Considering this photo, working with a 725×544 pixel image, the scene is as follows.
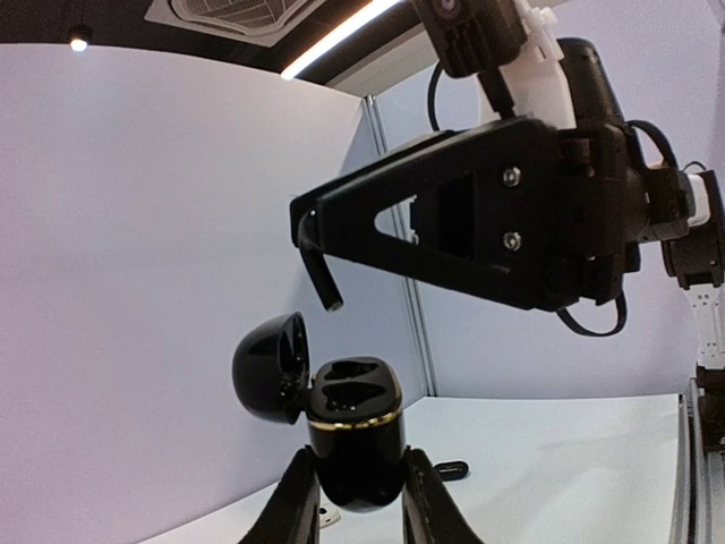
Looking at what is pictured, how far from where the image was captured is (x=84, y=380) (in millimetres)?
499

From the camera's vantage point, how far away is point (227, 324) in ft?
2.336

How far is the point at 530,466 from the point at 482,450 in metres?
0.125

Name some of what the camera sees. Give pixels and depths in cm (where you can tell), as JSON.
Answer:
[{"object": "glossy charging case", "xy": [356, 436], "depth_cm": 7.7}, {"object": "small spot lamp", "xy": [77, 41]}, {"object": "bright ceiling strip", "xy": [338, 34], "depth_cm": 214.4}]

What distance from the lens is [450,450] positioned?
716 millimetres

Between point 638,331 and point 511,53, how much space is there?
2.794 feet

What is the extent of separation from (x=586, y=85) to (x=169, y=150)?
0.715m

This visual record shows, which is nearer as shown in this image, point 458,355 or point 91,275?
point 91,275

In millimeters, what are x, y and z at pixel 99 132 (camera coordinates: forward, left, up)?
(565, 474, 248)

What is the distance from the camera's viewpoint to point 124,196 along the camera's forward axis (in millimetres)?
596

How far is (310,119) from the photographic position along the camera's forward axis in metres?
0.962

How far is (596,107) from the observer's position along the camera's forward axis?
0.170 metres

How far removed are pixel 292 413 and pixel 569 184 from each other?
109mm

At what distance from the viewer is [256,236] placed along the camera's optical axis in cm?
79.3

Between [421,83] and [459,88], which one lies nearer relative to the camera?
[459,88]

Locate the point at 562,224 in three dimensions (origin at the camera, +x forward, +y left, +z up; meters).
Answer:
(0.116, -0.068, 0.014)

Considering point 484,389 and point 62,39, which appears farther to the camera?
point 62,39

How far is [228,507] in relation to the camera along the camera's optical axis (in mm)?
615
